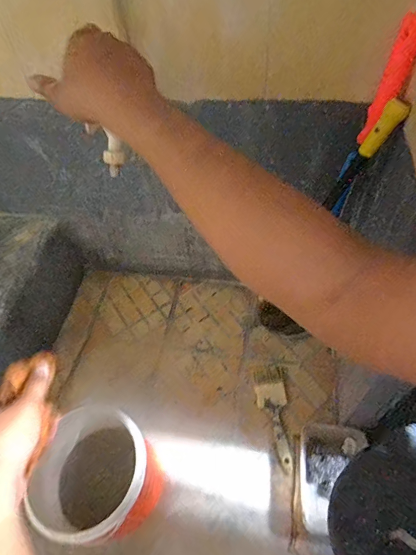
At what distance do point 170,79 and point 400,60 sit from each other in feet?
1.086

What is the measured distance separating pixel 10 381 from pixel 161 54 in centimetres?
49.9

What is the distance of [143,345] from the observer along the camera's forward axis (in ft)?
2.809

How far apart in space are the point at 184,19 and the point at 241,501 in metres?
0.804

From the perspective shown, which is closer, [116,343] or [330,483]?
[330,483]

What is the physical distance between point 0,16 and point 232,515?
0.904 meters

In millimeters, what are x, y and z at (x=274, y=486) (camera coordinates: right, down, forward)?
(124, 389, 662)

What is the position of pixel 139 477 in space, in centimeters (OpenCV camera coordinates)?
(-10.4, 30.2, 53.7)

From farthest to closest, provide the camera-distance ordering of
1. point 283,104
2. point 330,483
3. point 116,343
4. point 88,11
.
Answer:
point 116,343
point 330,483
point 283,104
point 88,11

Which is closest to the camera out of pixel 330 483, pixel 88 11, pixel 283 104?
pixel 88 11

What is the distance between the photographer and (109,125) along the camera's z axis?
0.309 meters

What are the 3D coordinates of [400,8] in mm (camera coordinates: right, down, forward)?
(238, -332, 439)

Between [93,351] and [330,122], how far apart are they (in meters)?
0.708

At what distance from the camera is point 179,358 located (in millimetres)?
825

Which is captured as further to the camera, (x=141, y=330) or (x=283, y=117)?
(x=141, y=330)

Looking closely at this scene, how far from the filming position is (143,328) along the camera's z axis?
2.893ft

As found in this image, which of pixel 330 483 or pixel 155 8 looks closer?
pixel 155 8

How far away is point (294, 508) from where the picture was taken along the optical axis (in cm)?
63.8

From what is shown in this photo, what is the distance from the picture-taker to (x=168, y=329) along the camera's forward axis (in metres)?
0.877

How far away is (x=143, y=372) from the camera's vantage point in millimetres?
812

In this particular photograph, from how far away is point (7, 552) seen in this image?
261 mm

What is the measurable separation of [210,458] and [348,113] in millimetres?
662

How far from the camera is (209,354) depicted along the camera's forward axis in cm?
82.7
